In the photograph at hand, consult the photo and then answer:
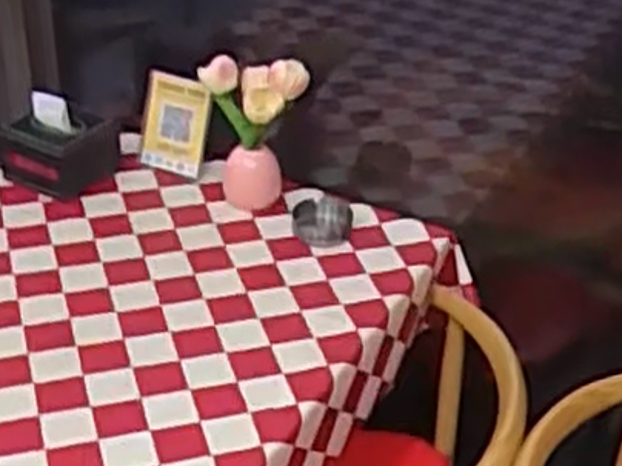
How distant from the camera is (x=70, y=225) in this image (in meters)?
1.402

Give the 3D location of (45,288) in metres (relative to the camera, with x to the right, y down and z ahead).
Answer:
(-0.305, 0.065, 1.323)

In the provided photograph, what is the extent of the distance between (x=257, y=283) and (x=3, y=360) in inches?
11.86

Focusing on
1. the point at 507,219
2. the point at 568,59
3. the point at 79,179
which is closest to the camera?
the point at 79,179

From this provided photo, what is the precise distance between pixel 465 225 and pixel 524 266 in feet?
0.369

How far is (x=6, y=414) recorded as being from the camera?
115.7 centimetres

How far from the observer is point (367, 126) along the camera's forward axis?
5.249 feet

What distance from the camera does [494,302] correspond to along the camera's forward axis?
1.625 meters

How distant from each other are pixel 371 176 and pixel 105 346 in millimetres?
506

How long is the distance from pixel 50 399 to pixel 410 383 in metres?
0.614

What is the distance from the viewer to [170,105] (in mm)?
1461

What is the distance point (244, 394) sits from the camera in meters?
1.201

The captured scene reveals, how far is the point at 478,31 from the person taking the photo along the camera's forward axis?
182.0 centimetres

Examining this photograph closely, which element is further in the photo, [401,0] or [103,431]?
[401,0]

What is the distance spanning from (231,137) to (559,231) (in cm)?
48.9

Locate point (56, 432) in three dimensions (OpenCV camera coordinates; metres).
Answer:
(-0.253, 0.200, 1.134)

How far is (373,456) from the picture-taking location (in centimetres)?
164.2

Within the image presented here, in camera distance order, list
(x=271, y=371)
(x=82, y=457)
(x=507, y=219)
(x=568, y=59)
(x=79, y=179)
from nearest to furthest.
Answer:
(x=82, y=457)
(x=271, y=371)
(x=79, y=179)
(x=507, y=219)
(x=568, y=59)

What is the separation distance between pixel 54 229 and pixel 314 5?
0.602 m

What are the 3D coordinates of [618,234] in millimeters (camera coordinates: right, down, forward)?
(424, 2, 1545)

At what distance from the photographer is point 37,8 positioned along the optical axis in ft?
4.760

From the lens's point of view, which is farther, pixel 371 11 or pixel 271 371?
pixel 371 11

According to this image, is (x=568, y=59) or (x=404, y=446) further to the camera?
(x=568, y=59)
